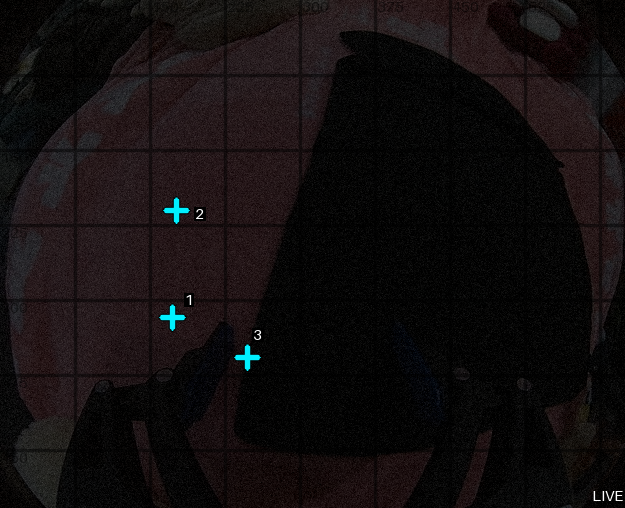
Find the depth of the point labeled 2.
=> 0.145 metres
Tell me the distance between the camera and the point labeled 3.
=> 0.115 metres
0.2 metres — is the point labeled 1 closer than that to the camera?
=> yes
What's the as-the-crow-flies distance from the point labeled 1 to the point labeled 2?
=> 0.073 metres
